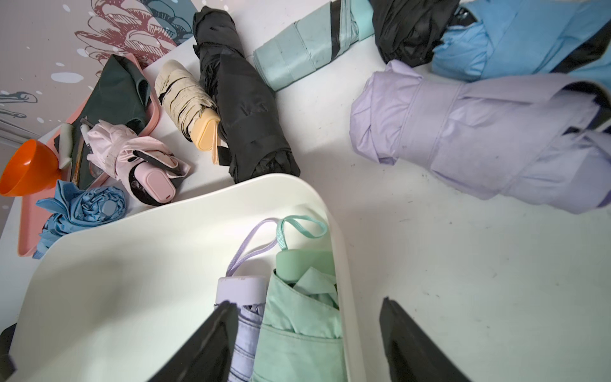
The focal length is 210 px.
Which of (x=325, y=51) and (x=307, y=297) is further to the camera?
(x=325, y=51)

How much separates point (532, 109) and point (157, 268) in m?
0.397

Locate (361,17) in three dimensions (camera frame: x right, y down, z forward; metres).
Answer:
(0.065, -0.189, 0.253)

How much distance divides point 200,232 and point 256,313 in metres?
0.130

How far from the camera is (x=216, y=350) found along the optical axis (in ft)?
0.265

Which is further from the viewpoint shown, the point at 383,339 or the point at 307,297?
the point at 307,297

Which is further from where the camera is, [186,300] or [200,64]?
[200,64]

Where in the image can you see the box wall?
[340, 264]

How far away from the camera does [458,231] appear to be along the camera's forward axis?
0.179m

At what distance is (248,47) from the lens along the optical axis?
359 mm

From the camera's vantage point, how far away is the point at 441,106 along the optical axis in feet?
0.534

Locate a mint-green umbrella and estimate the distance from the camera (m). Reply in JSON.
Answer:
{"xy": [297, 330], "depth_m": 0.149}

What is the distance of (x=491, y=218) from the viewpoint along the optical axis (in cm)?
17.4

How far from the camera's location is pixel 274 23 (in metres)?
0.354

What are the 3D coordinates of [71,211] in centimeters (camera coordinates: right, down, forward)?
(-33.1, 3.0, 30.1)

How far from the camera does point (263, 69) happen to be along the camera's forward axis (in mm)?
272

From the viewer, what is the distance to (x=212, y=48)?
0.305 m

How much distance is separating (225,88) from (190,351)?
24.8 cm

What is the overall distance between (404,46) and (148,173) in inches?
12.42
